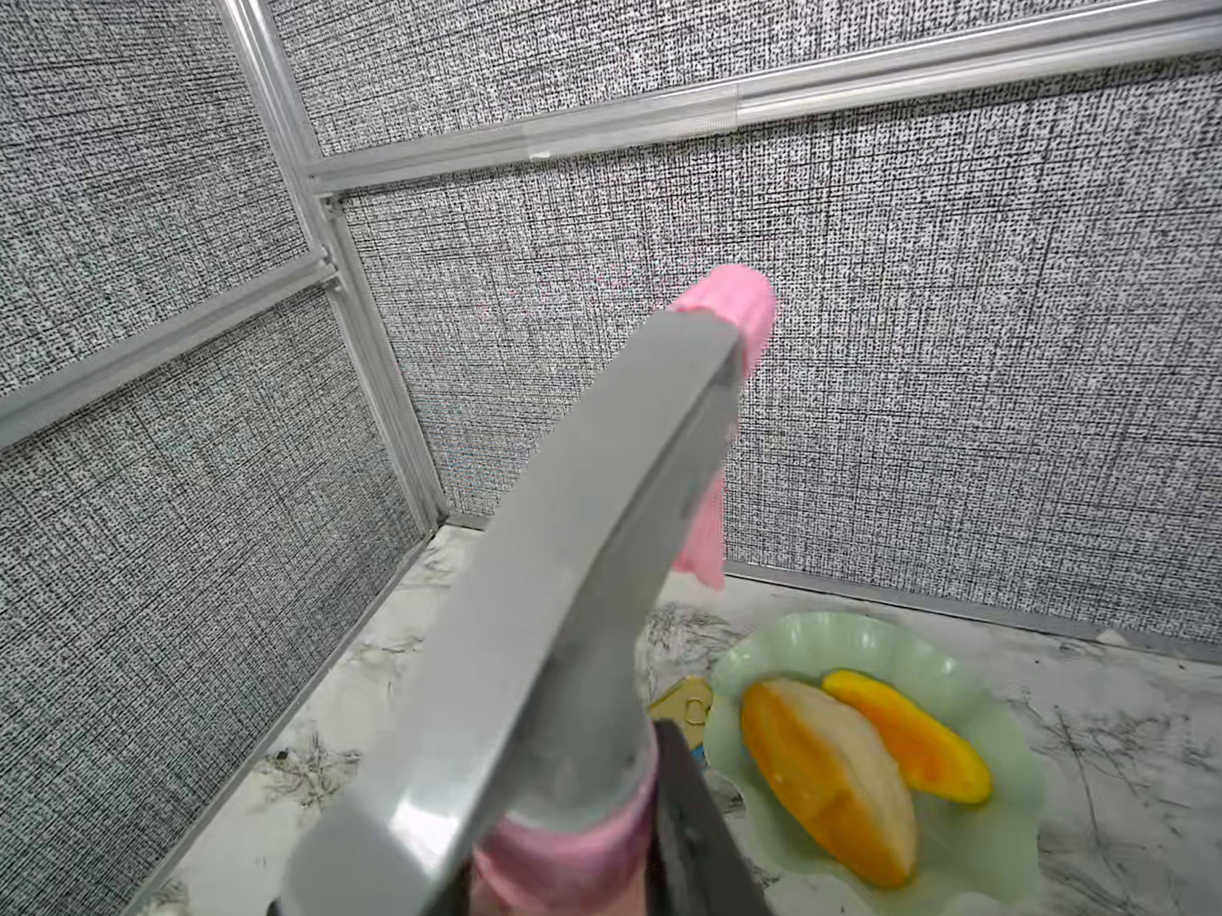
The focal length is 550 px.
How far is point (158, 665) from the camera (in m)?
0.552
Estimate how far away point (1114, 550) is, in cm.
48.4
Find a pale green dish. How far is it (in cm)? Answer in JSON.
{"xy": [976, 841], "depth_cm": 38.7}
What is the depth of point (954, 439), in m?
0.495
